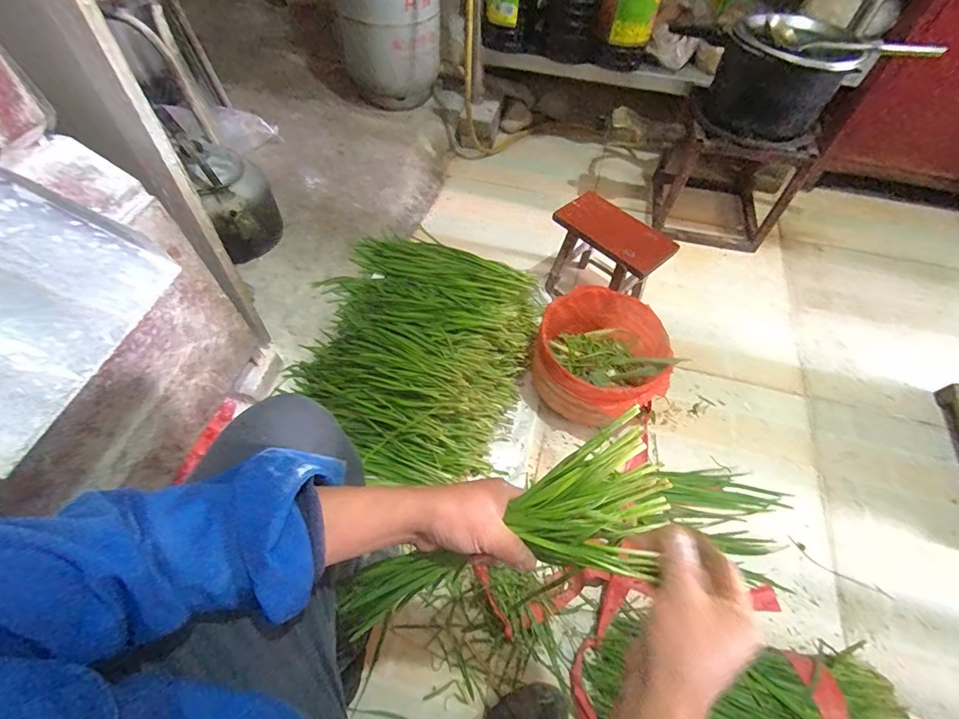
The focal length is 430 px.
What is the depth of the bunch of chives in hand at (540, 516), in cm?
42.1
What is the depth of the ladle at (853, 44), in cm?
100.6
